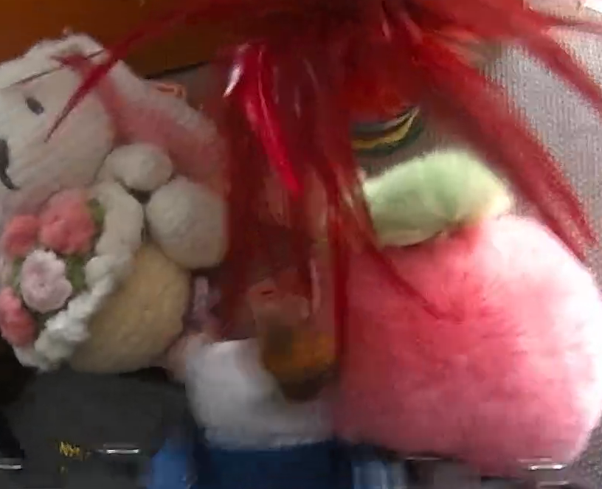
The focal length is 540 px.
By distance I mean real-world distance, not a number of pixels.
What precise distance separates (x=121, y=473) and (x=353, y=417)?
47mm

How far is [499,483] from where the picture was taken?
0.296 feet

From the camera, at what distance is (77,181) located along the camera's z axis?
0.457 feet

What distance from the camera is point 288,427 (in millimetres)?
106

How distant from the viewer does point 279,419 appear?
0.106m

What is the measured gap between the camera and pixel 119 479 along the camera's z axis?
0.282 feet

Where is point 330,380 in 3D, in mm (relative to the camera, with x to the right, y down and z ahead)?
(6, 27, 110)

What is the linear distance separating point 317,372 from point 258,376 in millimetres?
12

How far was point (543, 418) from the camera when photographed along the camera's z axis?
9.4 centimetres

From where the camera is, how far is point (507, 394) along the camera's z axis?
96 millimetres

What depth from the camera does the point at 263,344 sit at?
0.114 meters

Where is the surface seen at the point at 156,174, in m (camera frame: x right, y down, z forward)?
(-0.037, -0.019, 0.140)

